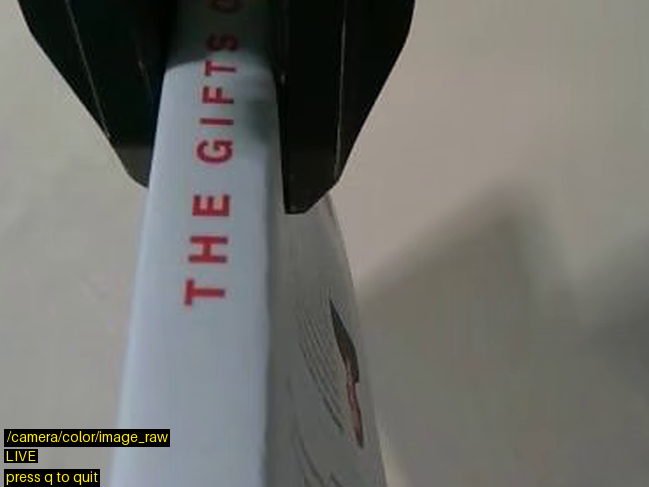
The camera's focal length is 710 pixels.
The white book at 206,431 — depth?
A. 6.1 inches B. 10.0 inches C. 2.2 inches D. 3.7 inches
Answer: C
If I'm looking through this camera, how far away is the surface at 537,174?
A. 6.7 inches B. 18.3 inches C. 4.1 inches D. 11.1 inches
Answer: D
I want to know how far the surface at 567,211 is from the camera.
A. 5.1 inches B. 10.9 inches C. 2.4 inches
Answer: B
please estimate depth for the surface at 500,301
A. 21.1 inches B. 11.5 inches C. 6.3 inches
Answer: B
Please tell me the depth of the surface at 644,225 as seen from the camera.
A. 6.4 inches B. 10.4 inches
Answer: B
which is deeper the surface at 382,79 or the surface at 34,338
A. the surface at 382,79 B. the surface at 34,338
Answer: B
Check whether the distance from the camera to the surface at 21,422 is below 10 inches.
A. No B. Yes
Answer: A
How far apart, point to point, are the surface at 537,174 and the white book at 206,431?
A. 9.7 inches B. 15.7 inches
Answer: A
